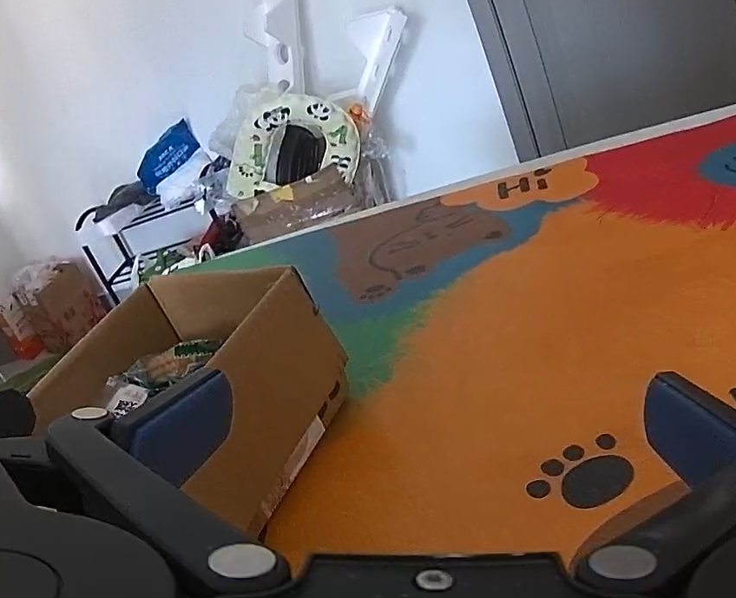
How far off is the point at 219,202 from the point at 586,453 (m)? Round it. Digits only. -> 1.8
Straight-line distance, the point at 340,3 to the point at 437,520 (m)? Round it. Digits only. -> 1.8
Which one is farther, camera-wise: the point at 526,259 or the point at 219,202? -> point at 219,202
the camera and the point at 586,453 more than 0.4m apart? -> No
Which object has the greater depth, the point at 340,3 or the point at 44,174? -> point at 44,174
depth from camera for the point at 437,520
I need it in m. Round it. Digits only. -> 0.3
